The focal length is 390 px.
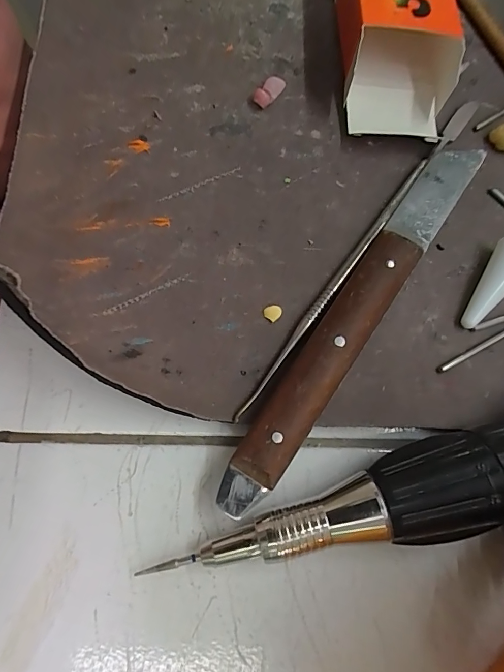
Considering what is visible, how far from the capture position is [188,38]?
0.16 metres

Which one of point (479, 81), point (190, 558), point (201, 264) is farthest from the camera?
point (479, 81)

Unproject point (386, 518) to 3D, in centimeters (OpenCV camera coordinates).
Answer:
(3.6, 4.9, 10.5)

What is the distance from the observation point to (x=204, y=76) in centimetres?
15.2

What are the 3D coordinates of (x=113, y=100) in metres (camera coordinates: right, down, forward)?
(-0.052, -0.088, 0.147)

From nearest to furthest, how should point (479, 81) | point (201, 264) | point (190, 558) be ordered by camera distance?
point (190, 558), point (201, 264), point (479, 81)

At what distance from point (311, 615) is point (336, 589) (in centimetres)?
1.0

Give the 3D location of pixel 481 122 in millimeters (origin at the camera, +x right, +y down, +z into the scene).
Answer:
(92, -85, 157)

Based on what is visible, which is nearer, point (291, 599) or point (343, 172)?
point (291, 599)

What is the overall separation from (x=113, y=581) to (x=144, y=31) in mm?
198

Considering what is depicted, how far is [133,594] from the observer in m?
0.11

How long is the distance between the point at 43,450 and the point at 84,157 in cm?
10.1

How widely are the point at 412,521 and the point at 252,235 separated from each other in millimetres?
100

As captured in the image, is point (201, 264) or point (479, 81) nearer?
point (201, 264)

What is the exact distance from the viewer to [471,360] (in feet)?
0.44

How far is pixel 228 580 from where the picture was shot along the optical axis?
11.6cm

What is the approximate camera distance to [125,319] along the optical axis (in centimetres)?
12.7

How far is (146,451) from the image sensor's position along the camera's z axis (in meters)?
0.12

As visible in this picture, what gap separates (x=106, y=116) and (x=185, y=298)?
78 mm

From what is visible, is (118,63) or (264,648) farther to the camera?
(118,63)

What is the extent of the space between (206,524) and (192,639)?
0.099ft

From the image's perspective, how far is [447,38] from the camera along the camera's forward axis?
0.14 meters

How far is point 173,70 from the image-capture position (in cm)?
15.3
